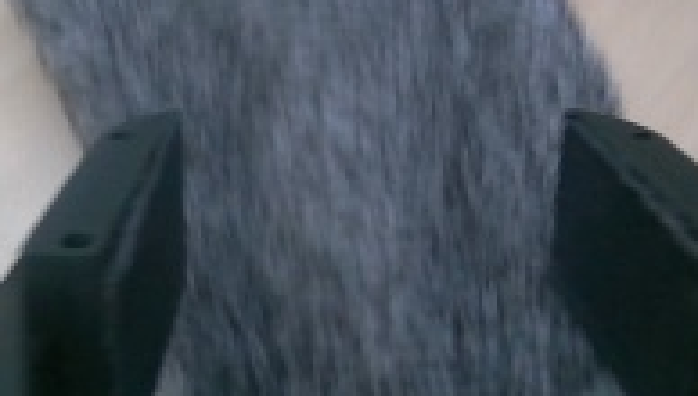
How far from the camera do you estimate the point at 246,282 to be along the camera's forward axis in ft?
0.381

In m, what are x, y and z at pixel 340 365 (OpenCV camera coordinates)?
(-0.001, 0.022, 0.109)

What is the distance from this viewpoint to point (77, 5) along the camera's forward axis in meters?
0.120

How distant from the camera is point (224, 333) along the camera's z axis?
112mm

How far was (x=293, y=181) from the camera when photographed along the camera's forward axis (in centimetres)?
11.8

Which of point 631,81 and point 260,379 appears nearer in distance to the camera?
point 260,379

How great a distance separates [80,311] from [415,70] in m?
0.077

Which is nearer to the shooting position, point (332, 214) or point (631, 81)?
point (332, 214)

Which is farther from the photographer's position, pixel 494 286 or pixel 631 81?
pixel 631 81

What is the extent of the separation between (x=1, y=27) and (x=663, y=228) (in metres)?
0.137

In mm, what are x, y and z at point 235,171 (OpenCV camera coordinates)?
(-17, -4, 117)

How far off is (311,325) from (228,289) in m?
0.013

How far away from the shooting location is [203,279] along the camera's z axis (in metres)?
0.115

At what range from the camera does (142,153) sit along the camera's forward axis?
0.082 meters

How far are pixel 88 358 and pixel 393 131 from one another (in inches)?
2.63

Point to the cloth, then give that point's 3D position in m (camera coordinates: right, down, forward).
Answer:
[307,16], at (-0.007, -0.031, 0.131)

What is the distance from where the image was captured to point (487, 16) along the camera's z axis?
0.452 ft

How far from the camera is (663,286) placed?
0.073 meters
